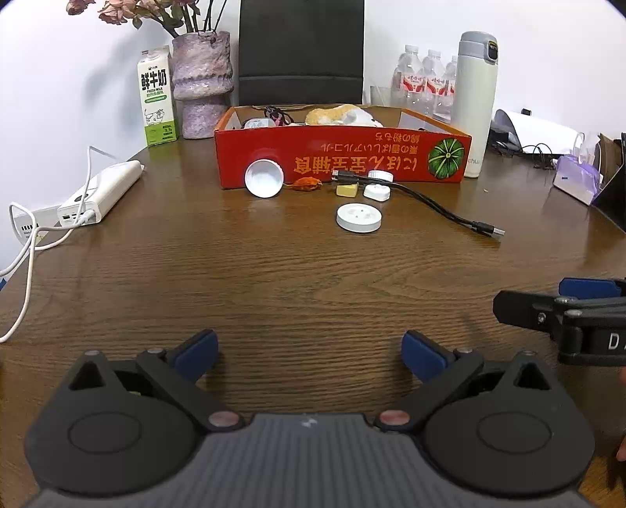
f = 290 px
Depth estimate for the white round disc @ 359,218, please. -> 250 millimetres
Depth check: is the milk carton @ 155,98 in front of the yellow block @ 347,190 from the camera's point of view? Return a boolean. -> false
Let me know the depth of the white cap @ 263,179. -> 295 millimetres
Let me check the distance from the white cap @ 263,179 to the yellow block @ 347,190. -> 89 millimetres
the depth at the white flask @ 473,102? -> 318 millimetres
